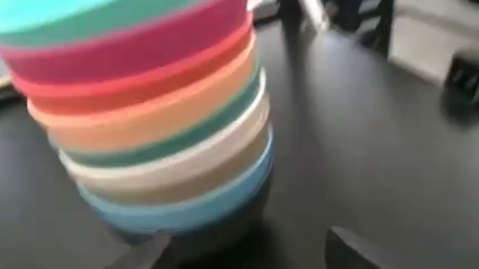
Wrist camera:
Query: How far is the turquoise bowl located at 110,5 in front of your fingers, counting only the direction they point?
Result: around 6.8 cm
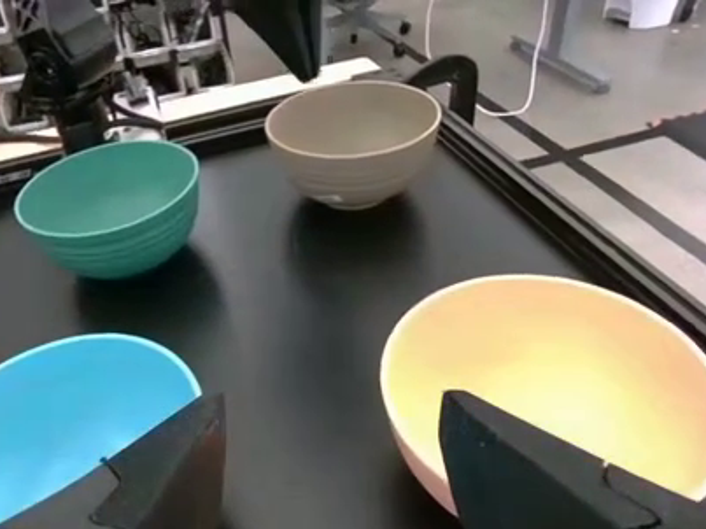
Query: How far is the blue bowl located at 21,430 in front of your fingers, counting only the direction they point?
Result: around 17.3 cm
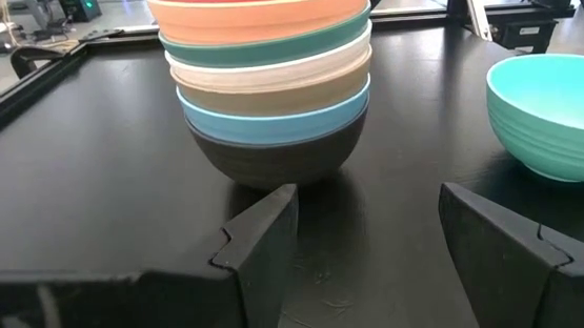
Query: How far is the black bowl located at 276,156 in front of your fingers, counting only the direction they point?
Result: around 10.6 cm
